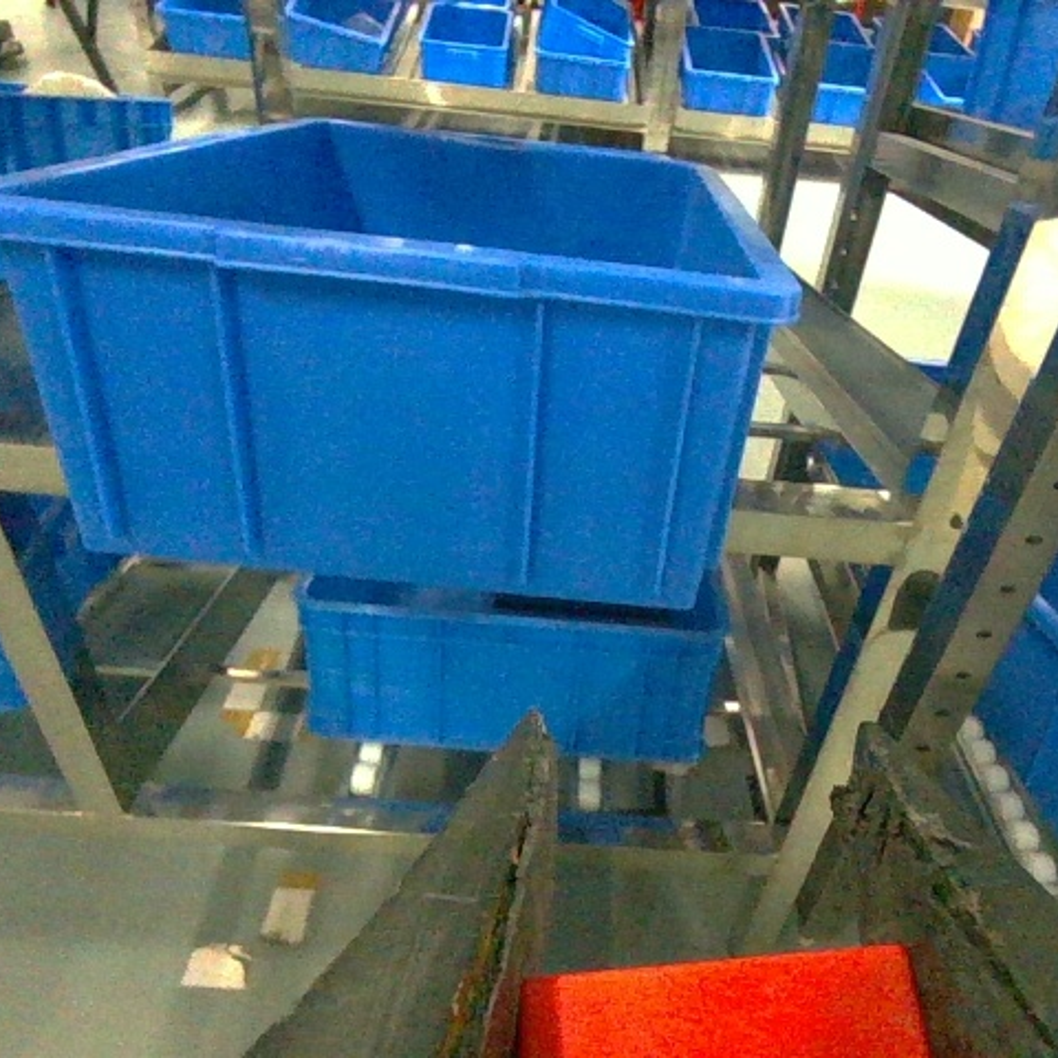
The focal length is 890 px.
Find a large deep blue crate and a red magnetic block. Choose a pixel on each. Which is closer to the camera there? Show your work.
Large deep blue crate: pixel (430, 380), depth ≈ 38.4 cm
Red magnetic block: pixel (796, 1003), depth ≈ 7.3 cm
Comparison: 7.3 < 38.4
Closer to the camera: red magnetic block
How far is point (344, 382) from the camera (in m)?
0.39
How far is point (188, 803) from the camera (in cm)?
84.4
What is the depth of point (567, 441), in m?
0.40
